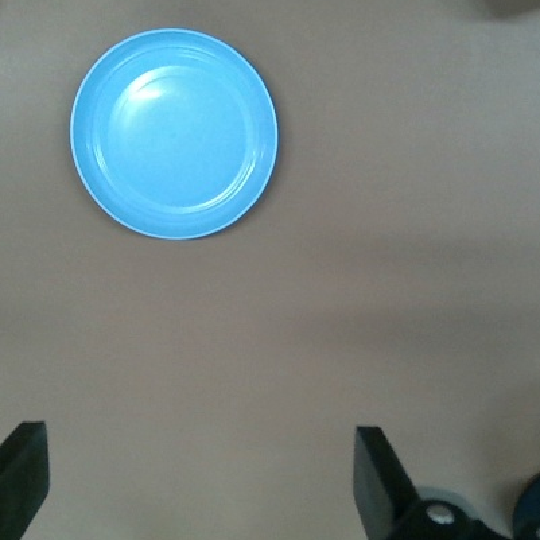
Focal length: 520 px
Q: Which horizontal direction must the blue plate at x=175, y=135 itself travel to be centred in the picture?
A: right
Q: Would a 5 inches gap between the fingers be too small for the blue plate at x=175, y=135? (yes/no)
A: yes
